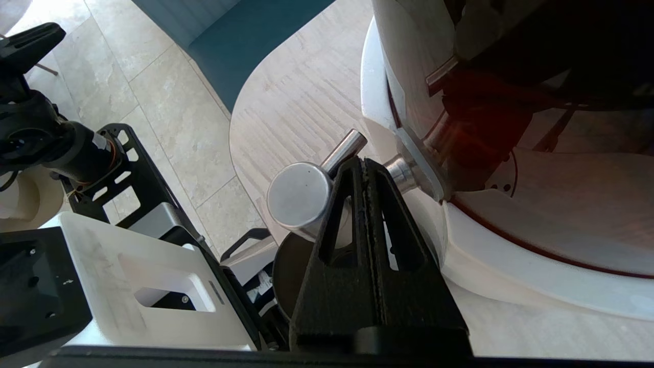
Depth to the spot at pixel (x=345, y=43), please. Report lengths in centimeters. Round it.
46
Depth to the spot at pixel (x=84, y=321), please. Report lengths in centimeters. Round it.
24
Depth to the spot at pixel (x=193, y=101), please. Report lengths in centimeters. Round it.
163
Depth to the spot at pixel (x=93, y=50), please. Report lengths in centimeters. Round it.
205
